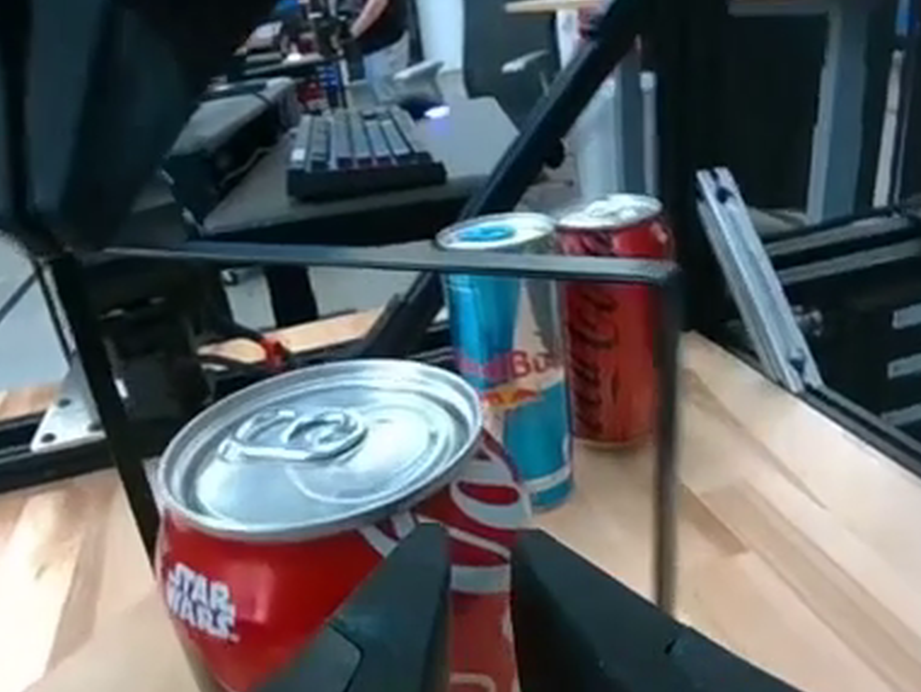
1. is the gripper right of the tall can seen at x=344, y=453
yes
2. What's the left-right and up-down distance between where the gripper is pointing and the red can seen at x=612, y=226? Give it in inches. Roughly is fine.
3 to the right, 1 up
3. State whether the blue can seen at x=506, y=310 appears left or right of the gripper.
right
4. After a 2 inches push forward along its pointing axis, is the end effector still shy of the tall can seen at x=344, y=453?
no
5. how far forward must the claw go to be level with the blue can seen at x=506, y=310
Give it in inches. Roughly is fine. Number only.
9
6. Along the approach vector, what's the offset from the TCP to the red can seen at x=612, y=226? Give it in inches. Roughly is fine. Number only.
11
